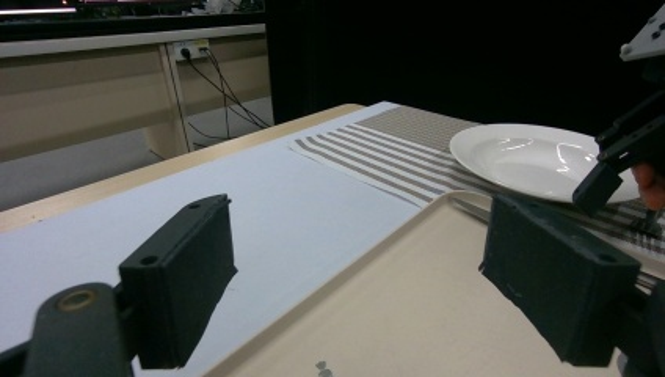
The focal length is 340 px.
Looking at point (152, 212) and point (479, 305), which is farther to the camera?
point (152, 212)

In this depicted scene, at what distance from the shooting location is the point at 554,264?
0.072 m

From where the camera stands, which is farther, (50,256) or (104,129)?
(104,129)

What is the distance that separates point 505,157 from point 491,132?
0.044m

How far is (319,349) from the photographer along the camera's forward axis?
22.1 centimetres

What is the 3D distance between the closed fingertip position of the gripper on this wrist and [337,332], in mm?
149

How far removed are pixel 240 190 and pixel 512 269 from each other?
13.92 inches

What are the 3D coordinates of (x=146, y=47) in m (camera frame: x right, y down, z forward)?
(-0.753, -0.570, 1.368)

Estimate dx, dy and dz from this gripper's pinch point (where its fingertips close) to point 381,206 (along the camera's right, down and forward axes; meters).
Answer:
(0.045, 0.012, 0.263)

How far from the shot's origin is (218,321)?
24.3cm

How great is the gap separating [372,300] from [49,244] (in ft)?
0.986

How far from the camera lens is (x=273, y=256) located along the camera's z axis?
304mm

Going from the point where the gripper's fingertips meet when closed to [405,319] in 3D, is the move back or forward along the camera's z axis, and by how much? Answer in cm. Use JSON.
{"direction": "forward", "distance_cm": 12.8}

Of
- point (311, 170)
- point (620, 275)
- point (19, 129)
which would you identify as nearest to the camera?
point (620, 275)

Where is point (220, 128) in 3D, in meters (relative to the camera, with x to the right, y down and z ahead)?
(-0.629, -0.340, 1.904)

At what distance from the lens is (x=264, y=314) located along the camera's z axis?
249mm

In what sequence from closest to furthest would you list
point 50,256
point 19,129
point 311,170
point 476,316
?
point 476,316
point 50,256
point 311,170
point 19,129

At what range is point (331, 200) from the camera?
38.7 cm

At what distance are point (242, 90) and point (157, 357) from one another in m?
1.838

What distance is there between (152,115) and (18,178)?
1.033 m

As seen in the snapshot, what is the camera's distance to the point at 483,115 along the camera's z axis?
901 mm

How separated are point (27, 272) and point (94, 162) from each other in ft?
7.011

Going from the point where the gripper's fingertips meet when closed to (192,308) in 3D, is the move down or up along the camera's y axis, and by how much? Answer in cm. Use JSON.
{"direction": "down", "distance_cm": 1.9}

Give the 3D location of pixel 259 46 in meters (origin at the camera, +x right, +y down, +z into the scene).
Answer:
(-0.375, -0.729, 1.738)

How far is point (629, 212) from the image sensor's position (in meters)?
0.369

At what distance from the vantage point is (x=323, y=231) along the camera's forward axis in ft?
1.105

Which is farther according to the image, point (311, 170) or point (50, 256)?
point (311, 170)
